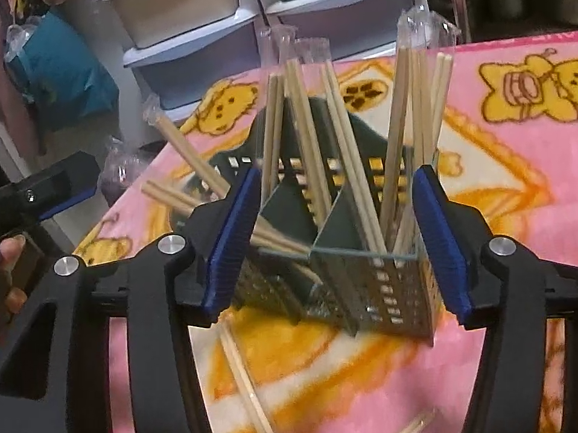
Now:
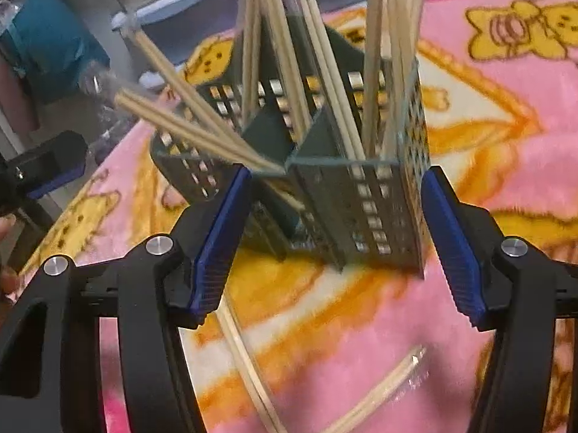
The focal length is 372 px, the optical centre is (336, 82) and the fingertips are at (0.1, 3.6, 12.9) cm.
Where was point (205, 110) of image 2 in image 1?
[220, 185]
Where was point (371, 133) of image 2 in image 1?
[389, 212]
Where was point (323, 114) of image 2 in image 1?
[345, 200]
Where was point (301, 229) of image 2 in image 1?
[315, 294]
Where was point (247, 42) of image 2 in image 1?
[268, 121]
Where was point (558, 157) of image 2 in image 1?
[567, 228]
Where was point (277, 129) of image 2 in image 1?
[296, 202]
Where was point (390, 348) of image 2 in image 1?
[400, 411]
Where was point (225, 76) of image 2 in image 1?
[245, 148]
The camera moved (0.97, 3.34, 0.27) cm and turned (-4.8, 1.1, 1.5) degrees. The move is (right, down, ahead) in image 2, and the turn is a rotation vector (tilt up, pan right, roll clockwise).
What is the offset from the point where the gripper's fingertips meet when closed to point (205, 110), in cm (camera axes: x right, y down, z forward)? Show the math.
Match in image 1: (220, 185)
Lens distortion: too large to triangulate
Depth ≈ 20.9 cm
Right of the camera ≈ -7.7 cm
Down from the camera ≈ 1.6 cm
From the fingertips = (right, down, depth) - fingertips = (-7.7, 1.6, 20.9) - (0.1, 3.6, 12.9) = (-7.8, -2.0, 8.0) cm
Between the fingers? no
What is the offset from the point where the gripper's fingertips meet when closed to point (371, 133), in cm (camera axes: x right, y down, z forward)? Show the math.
Match in image 1: (389, 212)
Lens distortion: too large to triangulate
Depth ≈ 22.3 cm
Right of the camera = (x - centre x) * depth / focal length = (371 - 336) * 22.3 / 372 = 2.1 cm
Down from the camera = (y - centre y) * depth / focal length = (133 - 82) * 22.3 / 372 = 3.1 cm
From the fingertips = (right, down, depth) - fingertips = (2.1, 3.1, 22.3) - (0.1, 3.6, 12.9) = (2.0, -0.5, 9.4) cm
Between the fingers? no
